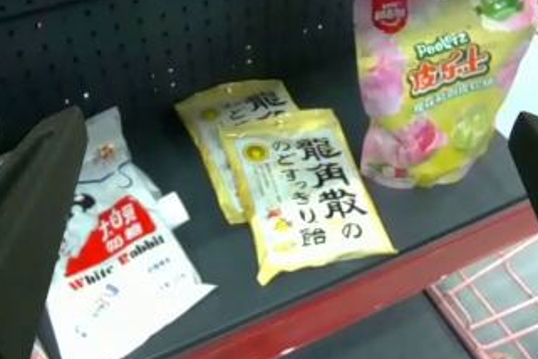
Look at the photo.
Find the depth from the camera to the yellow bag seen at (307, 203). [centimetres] about 53.0cm
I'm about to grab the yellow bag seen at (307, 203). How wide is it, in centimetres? about 12.1cm
